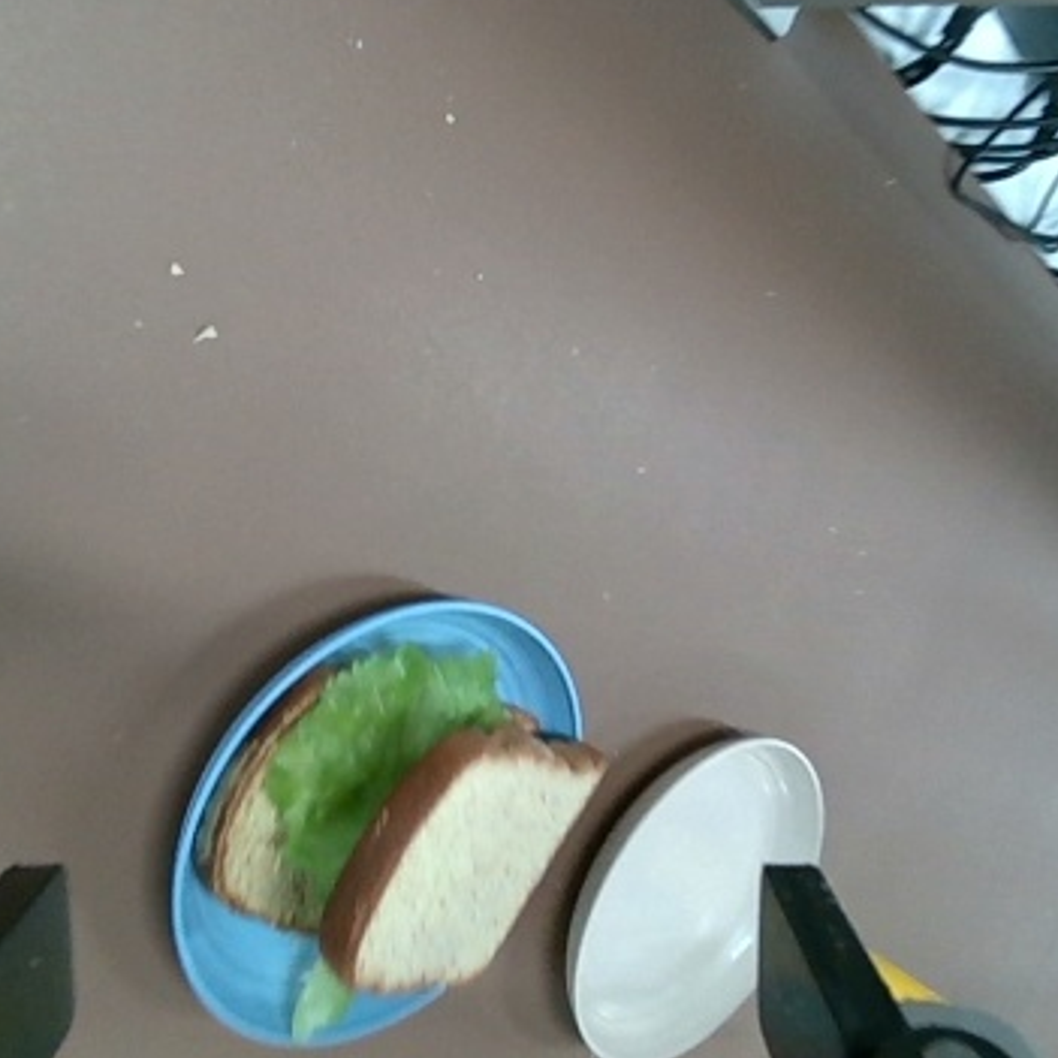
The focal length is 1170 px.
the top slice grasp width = 4.7 in
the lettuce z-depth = 18.2 in
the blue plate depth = 18.3 in
